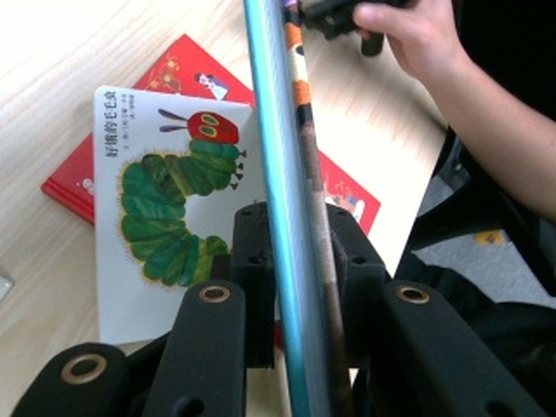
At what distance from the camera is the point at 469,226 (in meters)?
0.584

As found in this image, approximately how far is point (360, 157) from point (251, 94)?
0.136 meters

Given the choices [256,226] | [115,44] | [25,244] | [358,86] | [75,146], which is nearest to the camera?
[256,226]

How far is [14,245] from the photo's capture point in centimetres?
23.6

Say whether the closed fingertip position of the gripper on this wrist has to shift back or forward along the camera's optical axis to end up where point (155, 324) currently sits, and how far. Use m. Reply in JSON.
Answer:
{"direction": "forward", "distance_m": 0.153}

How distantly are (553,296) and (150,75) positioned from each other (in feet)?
2.012

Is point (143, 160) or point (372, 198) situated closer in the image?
point (143, 160)

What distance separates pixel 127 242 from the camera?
0.266m

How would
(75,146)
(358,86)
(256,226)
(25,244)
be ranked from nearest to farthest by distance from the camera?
(256,226)
(25,244)
(75,146)
(358,86)

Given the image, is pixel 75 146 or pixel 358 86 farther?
pixel 358 86

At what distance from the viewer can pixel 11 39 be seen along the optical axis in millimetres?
261

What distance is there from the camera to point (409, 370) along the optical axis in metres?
0.059

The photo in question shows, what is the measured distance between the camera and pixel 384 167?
1.369ft

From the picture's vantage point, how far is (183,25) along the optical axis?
1.094 ft

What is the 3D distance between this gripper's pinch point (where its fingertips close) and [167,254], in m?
0.182

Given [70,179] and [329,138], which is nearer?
[70,179]

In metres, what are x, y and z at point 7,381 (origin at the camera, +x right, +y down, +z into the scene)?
(-0.166, 0.106, 0.220)

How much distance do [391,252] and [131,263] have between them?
258mm

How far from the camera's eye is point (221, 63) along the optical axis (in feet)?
1.131

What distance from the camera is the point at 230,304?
0.231 ft

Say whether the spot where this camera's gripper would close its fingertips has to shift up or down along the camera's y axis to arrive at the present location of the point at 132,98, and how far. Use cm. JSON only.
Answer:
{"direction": "up", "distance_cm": 9.2}

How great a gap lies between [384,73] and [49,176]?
0.372 metres

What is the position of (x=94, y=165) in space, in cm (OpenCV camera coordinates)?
(-13.0, -3.0, 26.1)

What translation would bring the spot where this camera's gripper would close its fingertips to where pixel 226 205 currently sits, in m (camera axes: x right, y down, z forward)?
(-0.044, -0.010, 0.184)

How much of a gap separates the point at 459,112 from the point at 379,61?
0.113 m

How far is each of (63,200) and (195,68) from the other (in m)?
0.153

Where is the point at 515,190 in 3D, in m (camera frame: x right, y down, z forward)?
(0.274, -0.021, 0.450)
